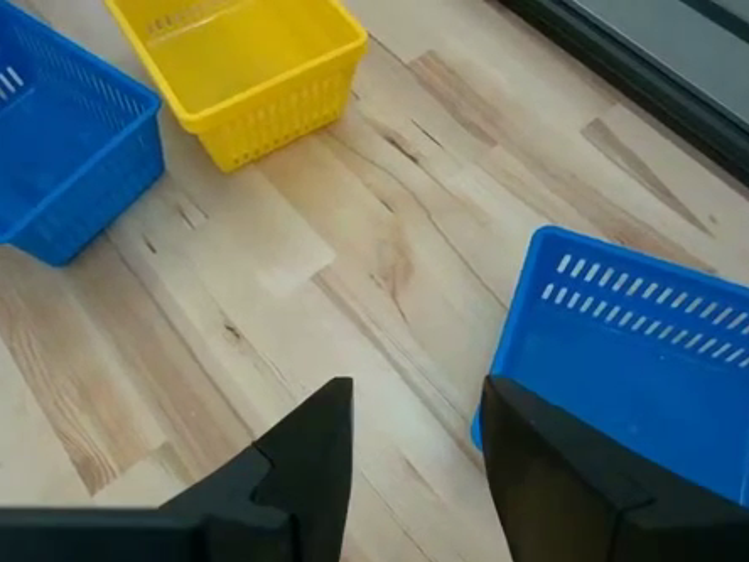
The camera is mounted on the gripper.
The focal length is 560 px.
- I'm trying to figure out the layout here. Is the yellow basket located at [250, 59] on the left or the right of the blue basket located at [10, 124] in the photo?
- Right
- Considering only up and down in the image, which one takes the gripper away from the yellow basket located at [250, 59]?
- Down
